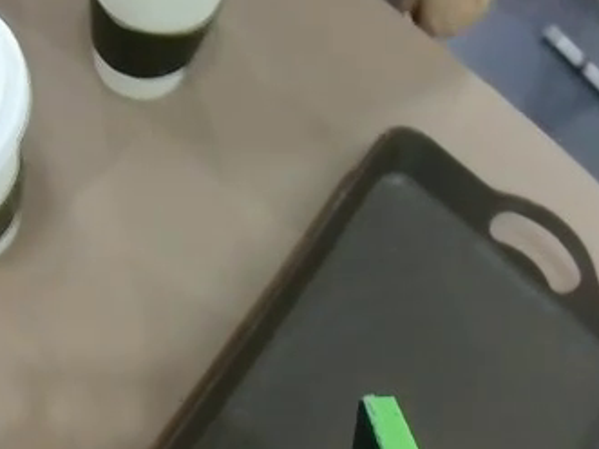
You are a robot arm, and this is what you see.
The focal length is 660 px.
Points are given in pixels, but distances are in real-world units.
- straight-line distance the spot at pixel (570, 114) to the spot at pixel (540, 230): 169.7 cm
- more distant: the spot at pixel (540, 230) or the spot at pixel (480, 57): The spot at pixel (480, 57)
- the spot at pixel (283, 321) / the spot at pixel (303, 147) distance: 11.7 cm
- Euclidean distance the spot at pixel (480, 57) to the spot at pixel (377, 96): 159.2 cm
